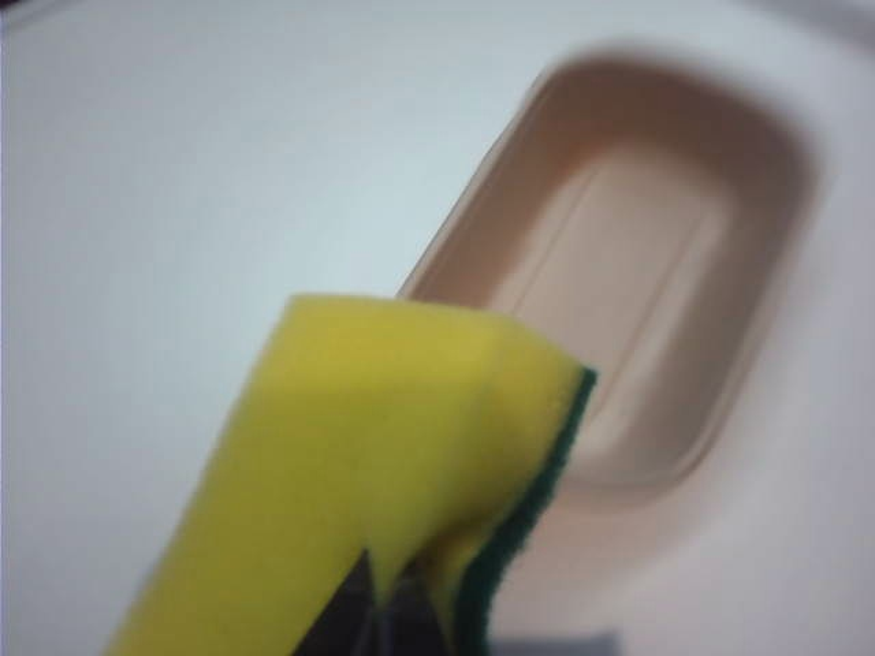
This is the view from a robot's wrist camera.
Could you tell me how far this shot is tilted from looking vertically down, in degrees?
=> 19 degrees
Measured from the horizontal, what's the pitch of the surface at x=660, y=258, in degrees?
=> 2 degrees
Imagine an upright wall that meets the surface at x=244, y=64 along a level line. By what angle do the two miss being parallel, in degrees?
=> 90 degrees
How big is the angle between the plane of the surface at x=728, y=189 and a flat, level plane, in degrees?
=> 65 degrees
